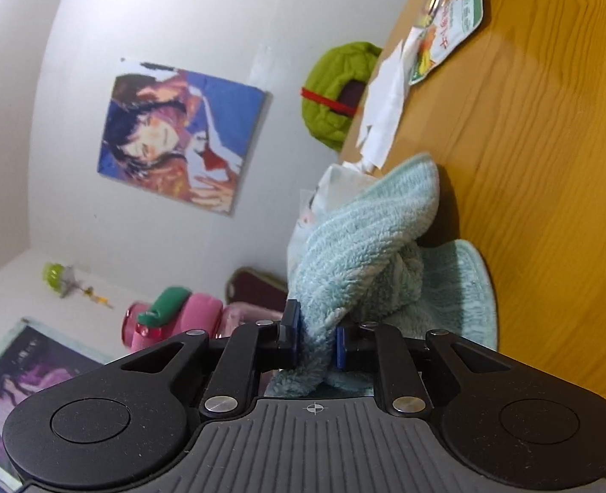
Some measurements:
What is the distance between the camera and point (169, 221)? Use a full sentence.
The camera is separated from point (169, 221) by 177.8 cm.
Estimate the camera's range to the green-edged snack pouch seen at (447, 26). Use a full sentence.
The green-edged snack pouch seen at (447, 26) sits 24.6 cm from the camera.
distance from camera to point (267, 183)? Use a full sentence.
The estimated depth of point (267, 183) from the camera is 167.8 cm.
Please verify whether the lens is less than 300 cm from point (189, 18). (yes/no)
Yes.
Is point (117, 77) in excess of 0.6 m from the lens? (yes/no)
Yes.
